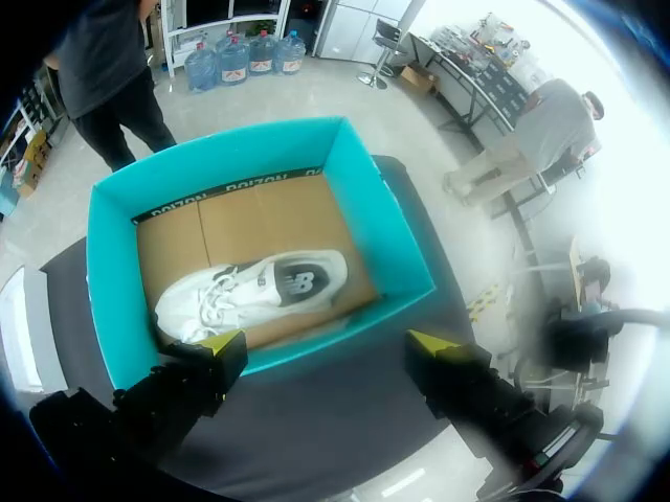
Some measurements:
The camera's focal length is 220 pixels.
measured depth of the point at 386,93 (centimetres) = 193.7
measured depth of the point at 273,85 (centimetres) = 158.3
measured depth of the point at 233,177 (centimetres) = 33.8
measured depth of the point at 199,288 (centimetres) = 25.8
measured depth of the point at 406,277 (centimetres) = 29.7
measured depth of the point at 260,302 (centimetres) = 24.1
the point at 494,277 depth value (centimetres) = 158.9
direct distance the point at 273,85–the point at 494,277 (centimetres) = 271.1
